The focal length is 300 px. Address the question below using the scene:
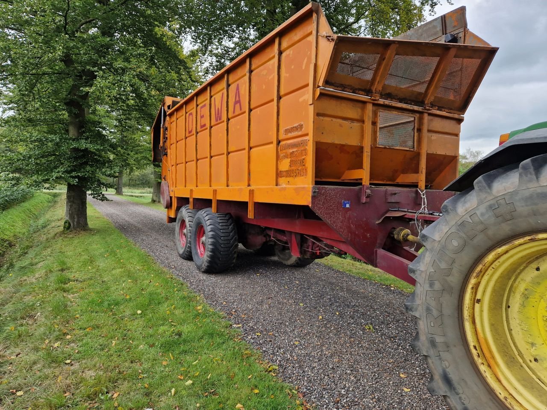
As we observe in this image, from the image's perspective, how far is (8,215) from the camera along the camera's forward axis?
43.1ft

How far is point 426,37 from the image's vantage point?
3.43 meters

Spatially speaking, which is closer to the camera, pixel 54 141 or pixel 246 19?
pixel 54 141

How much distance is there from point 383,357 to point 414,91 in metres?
2.77

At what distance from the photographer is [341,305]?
4121 millimetres

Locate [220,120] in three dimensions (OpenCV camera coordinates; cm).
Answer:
(-88, -140, 496)

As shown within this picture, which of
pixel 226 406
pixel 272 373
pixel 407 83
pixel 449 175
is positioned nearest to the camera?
pixel 226 406

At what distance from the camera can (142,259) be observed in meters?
6.51

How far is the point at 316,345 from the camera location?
3072mm

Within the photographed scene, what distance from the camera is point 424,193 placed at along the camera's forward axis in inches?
129

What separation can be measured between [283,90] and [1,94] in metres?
9.53

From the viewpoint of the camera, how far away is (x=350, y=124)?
3125 millimetres

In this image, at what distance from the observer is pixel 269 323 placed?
354 centimetres

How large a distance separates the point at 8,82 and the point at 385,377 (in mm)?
11468

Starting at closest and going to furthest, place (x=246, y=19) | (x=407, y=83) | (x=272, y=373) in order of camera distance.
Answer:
(x=272, y=373), (x=407, y=83), (x=246, y=19)

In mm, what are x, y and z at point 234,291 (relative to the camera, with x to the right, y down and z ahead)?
(-593, 1328, 4605)

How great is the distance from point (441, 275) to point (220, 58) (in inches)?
523

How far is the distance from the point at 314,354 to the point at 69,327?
2779 mm

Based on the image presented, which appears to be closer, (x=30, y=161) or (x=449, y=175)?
(x=449, y=175)

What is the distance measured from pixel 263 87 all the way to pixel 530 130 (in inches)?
112

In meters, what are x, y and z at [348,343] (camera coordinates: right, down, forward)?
(0.77, 1.44, 3.12)

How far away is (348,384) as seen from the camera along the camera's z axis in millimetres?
2473

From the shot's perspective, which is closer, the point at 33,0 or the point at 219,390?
the point at 219,390
